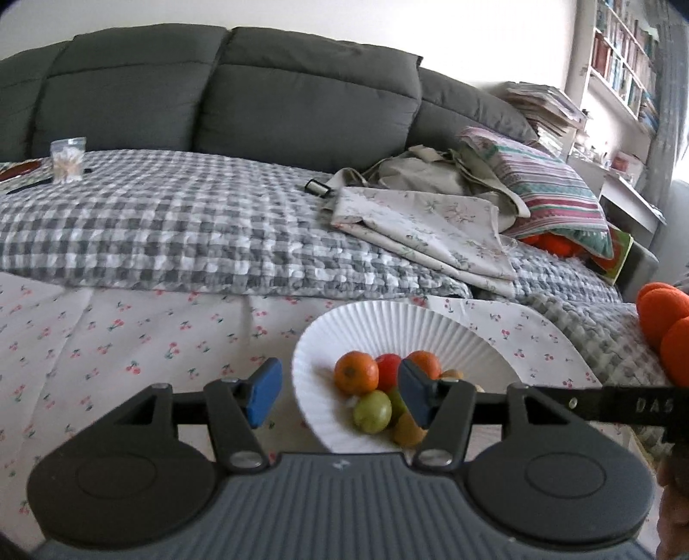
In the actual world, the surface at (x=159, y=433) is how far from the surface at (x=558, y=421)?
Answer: About 10.2 centimeters
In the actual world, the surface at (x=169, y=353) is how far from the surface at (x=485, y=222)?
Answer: About 53.2 centimeters
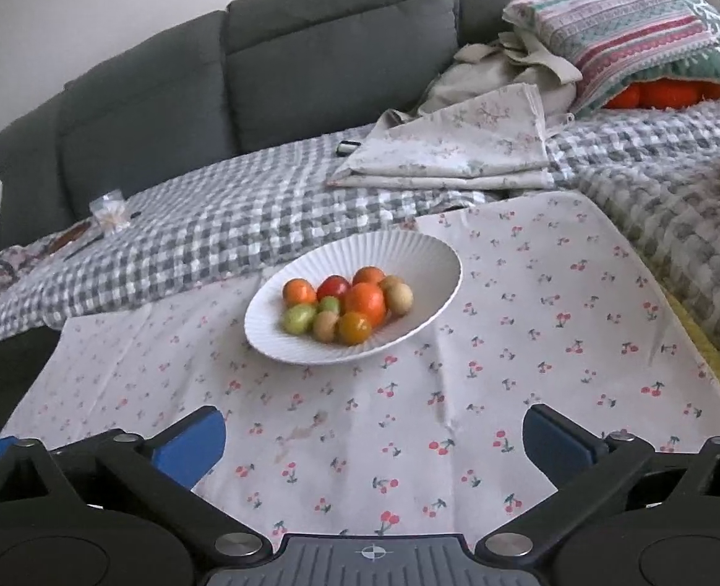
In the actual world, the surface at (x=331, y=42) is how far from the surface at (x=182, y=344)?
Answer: About 77.0 centimeters
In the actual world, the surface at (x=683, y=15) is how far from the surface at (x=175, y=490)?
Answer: About 82.3 centimeters
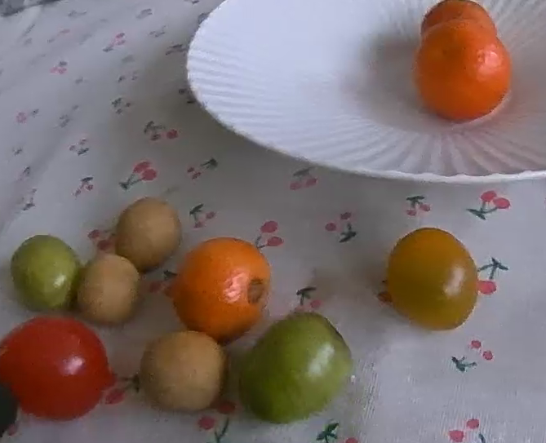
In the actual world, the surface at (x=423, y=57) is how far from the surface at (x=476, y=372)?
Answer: About 13.1 centimeters
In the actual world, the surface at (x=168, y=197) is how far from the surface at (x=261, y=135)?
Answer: About 6.7 centimeters
